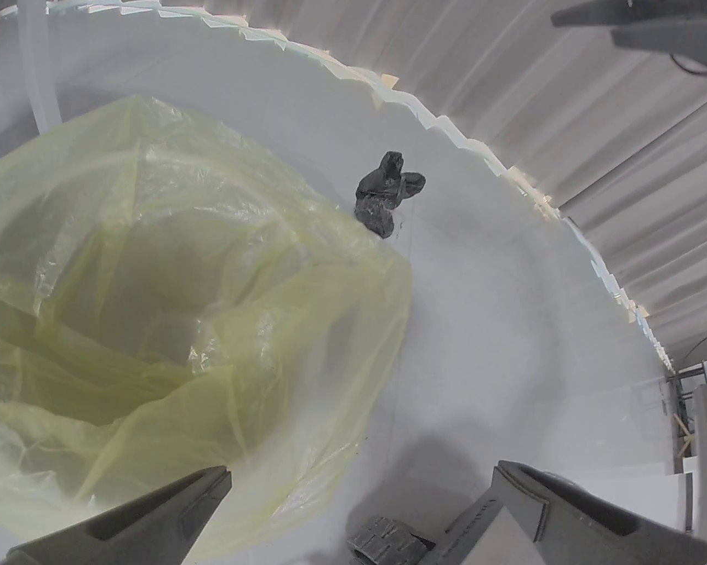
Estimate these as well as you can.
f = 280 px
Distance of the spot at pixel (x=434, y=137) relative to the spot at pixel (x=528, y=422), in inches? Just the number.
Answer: 40.0
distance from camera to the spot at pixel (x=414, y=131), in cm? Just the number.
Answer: 97.1
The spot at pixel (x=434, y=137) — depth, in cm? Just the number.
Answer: 103.7
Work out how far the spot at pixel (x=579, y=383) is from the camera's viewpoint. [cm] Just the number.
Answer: 73.6
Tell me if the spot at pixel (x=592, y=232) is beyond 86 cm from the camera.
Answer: yep
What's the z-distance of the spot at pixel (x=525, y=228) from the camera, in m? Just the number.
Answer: 1.045
